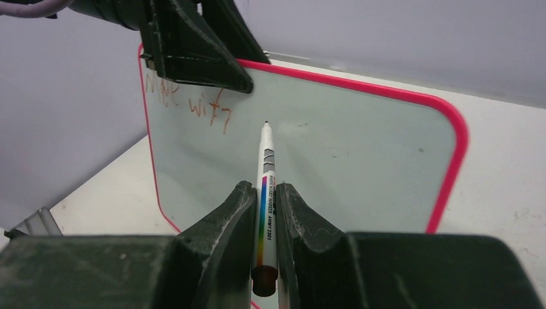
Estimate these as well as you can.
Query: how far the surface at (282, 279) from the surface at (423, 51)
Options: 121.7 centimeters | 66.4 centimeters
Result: 66.4 centimeters
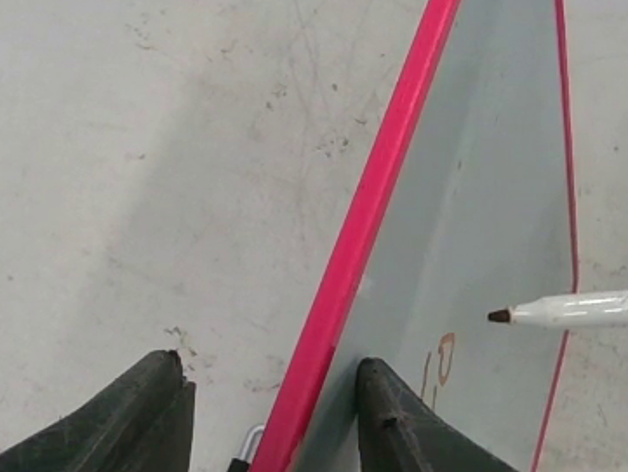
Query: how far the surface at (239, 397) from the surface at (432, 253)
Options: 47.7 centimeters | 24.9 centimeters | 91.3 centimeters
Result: 24.9 centimeters
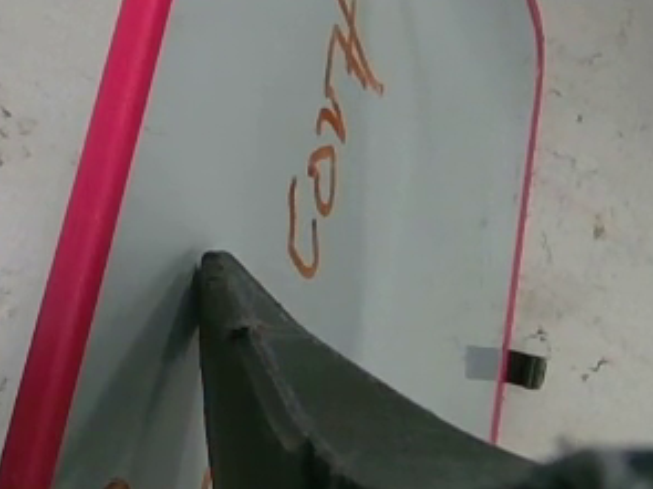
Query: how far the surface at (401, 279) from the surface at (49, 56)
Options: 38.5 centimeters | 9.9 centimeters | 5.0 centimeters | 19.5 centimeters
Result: 19.5 centimeters
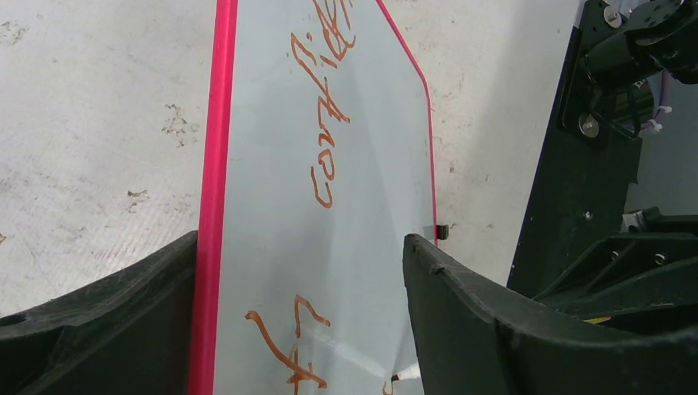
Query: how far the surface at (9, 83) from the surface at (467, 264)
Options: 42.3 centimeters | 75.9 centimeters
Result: 42.3 centimeters
